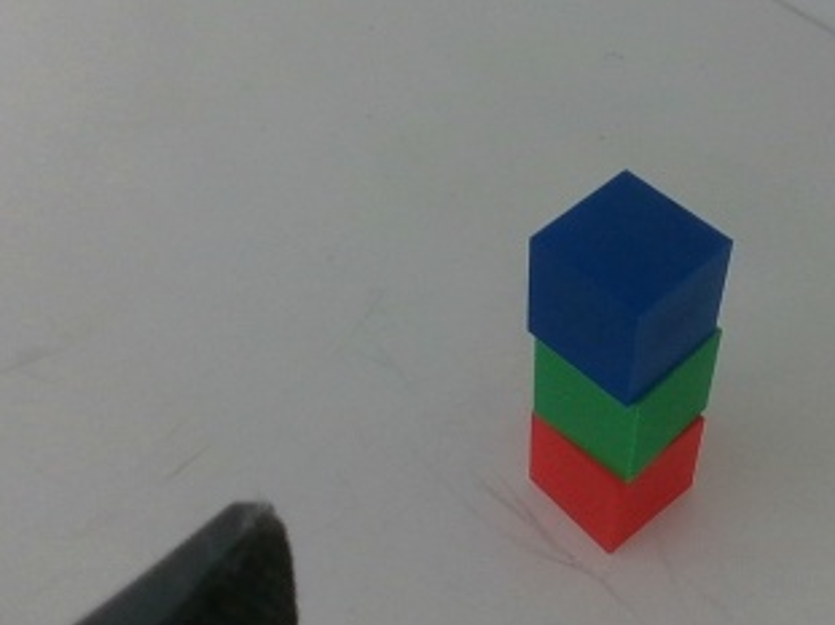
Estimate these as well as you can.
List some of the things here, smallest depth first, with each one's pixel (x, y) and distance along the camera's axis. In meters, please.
- blue cube: [626, 282]; 0.398 m
- green cube: [624, 438]; 0.444 m
- red cube: [610, 508]; 0.481 m

